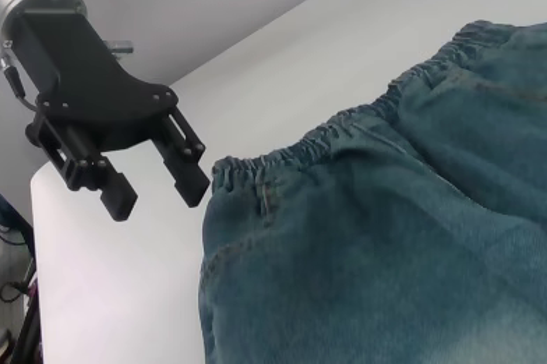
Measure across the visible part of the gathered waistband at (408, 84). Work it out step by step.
Physical span ≈ 24.0 cm
Edges: (217, 189), (515, 26)
Apparent span = √((515 − 217)² + (189 − 26)²) = 340 px
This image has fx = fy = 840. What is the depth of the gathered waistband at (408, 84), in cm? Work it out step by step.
Distance from the camera = focal length × physical span / apparent span = 840 × 24.0 / 340 = 59.3 cm
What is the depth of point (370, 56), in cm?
70.7
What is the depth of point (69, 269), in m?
0.664
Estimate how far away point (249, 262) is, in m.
0.527
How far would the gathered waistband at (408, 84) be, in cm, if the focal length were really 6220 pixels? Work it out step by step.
Distance from the camera = focal length × physical span / apparent span = 6220 × 24.0 / 340 = 439.1 cm
